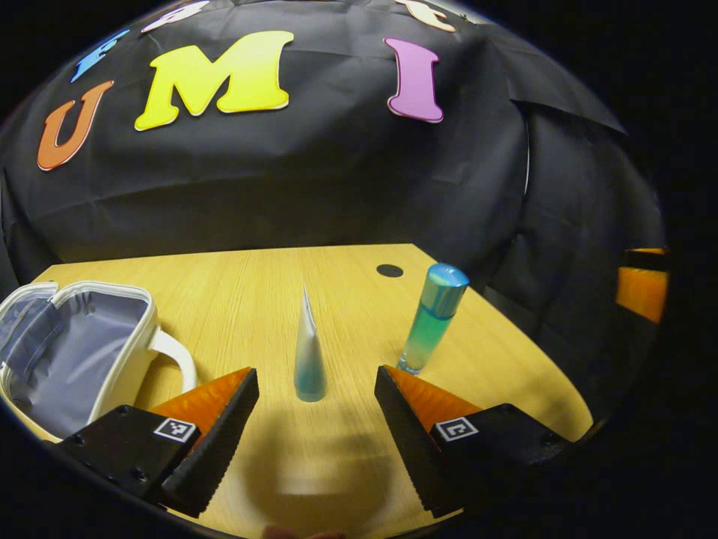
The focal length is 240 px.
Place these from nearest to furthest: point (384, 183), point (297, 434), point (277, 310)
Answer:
point (297, 434) < point (277, 310) < point (384, 183)

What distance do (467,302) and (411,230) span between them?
268 mm

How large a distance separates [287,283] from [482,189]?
1.879 feet

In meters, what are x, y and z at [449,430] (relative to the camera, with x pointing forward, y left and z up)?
(0.066, -0.038, -0.069)

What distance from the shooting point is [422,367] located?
9.08 inches

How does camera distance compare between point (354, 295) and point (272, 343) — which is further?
point (354, 295)

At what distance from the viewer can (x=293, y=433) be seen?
15.1cm

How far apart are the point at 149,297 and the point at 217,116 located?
15.64 inches

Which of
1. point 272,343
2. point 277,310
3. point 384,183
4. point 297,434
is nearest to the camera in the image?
point 297,434

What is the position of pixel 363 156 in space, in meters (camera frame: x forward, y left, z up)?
(0.448, -0.017, 0.267)

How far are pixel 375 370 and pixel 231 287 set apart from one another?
10.35 inches

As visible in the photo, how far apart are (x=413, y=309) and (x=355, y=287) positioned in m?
0.102

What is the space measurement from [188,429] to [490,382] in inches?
11.40

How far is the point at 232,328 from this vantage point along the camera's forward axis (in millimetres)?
259

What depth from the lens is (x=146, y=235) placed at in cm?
35.8

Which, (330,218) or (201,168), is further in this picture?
(330,218)

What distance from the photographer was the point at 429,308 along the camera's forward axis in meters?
0.183

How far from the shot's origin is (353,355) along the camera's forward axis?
25.2cm

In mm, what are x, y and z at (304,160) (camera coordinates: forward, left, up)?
(414, 100, 244)

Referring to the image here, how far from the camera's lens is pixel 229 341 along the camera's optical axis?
0.781ft

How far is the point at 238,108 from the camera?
1.022 feet

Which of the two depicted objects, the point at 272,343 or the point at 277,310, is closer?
the point at 272,343

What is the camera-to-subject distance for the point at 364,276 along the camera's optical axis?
0.419 metres
